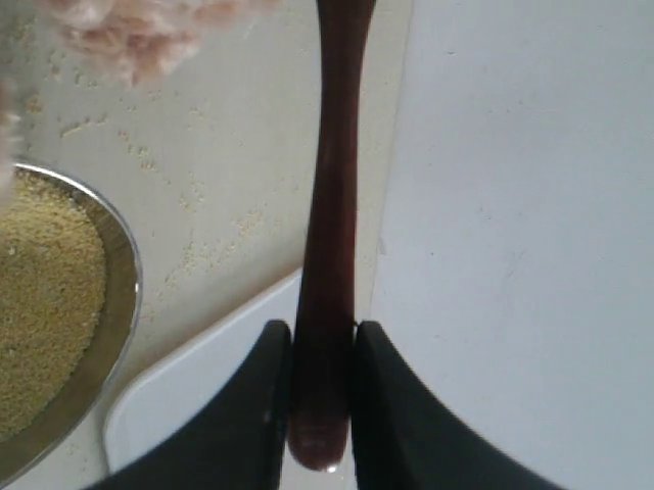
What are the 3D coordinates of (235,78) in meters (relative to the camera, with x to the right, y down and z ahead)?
(-0.058, -0.096, 0.331)

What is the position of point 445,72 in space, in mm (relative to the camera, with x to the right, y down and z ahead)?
(116, -145, 487)

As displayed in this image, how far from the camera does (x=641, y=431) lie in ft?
1.472

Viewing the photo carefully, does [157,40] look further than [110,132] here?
No

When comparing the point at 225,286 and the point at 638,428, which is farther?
the point at 638,428

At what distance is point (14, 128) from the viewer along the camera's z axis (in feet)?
0.752

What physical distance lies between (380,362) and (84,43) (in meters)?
0.141

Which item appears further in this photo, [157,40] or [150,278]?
[150,278]

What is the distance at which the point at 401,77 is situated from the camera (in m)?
0.514

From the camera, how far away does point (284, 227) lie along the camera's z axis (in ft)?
1.390

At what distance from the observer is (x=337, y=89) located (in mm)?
119

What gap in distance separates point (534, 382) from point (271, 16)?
1.377 feet

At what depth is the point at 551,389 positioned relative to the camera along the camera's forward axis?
49.7cm

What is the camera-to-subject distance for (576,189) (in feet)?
1.427

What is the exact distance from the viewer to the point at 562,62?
1.369 ft

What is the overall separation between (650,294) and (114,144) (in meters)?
0.419

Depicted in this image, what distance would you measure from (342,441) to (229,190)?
26.8 centimetres

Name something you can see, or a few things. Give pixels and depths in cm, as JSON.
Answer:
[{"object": "wooden spoon", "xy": [331, 183], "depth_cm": 11.5}]
